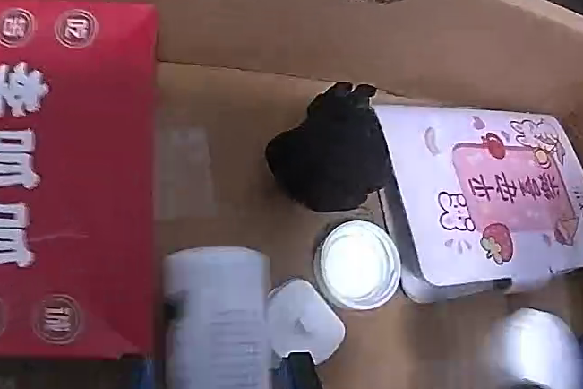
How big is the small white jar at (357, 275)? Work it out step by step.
Physical size ≈ 3.0 cm
Opposite edges: (357, 220), (357, 310)
Apparent size = 310 − 220 = 90 px
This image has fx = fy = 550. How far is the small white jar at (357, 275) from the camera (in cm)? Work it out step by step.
Distance from the camera = focal length × physical size / apparent size = 550 × 3.0 / 90 = 18.3 cm
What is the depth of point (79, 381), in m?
0.156
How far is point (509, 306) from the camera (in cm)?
19.4
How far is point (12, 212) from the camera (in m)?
0.134
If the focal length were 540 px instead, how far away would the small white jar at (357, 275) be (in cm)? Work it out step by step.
Distance from the camera = focal length × physical size / apparent size = 540 × 3.0 / 90 = 18.0 cm
